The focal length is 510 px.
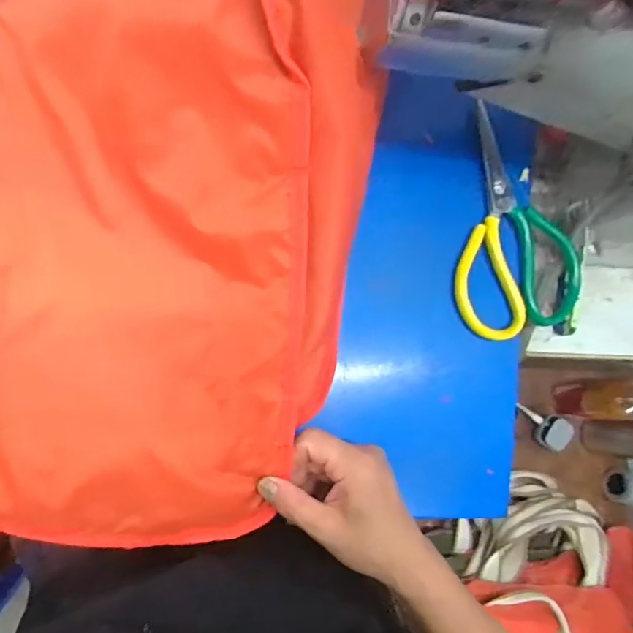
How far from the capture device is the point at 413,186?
49.0 centimetres

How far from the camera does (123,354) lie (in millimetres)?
349

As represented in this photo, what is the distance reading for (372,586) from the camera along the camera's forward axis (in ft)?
1.153

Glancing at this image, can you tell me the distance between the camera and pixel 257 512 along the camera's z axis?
377mm

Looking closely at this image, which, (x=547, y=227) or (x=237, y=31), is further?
(x=547, y=227)

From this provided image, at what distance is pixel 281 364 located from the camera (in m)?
0.364

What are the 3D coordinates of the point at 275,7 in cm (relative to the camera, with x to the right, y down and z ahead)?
(-2.5, -15.3, 29.2)

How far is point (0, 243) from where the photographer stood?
33.1 cm

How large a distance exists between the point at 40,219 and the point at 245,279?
0.145 metres

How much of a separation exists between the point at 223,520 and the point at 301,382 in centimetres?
12.3

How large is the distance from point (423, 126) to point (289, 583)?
0.393 meters

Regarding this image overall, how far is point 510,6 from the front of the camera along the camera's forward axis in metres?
0.326

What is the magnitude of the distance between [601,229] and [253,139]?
0.354m

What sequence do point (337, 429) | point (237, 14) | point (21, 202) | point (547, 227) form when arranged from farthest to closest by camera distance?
point (547, 227), point (337, 429), point (21, 202), point (237, 14)

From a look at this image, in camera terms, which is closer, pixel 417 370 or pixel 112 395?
pixel 112 395

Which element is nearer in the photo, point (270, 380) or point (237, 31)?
point (237, 31)

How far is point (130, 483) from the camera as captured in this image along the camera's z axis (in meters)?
0.337

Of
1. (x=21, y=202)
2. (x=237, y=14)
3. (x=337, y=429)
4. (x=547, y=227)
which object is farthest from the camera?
(x=547, y=227)

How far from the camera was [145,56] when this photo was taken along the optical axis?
310mm

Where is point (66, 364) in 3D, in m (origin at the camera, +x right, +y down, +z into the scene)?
(-0.178, 0.034, 0.338)

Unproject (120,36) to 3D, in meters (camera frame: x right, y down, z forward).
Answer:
(-0.114, -0.154, 0.308)

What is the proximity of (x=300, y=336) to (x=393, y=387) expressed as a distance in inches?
5.06

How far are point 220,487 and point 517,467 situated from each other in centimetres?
84.9
